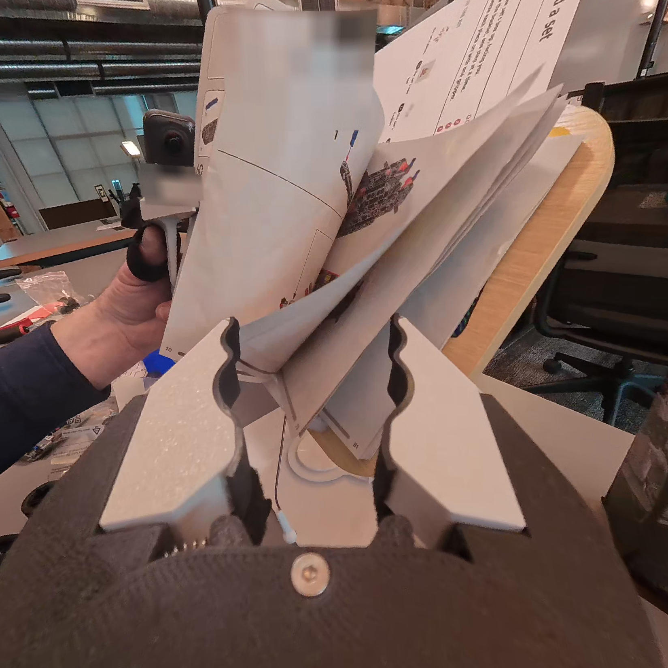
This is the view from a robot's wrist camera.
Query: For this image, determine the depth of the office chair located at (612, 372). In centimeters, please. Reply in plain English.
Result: The camera sees the office chair located at (612, 372) at a depth of 121.8cm.
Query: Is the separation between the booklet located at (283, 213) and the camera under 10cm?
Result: no
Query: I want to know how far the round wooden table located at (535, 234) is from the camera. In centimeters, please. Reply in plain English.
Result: The camera sees the round wooden table located at (535, 234) at a depth of 17.0cm.
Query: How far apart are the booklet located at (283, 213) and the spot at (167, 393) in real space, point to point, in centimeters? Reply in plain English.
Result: The real-world distance between the booklet located at (283, 213) and the spot at (167, 393) is approximately 11.8cm.
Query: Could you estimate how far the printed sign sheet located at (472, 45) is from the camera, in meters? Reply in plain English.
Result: From the viewpoint of this photo, the printed sign sheet located at (472, 45) is 0.262m away.
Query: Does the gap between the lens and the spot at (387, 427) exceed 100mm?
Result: no
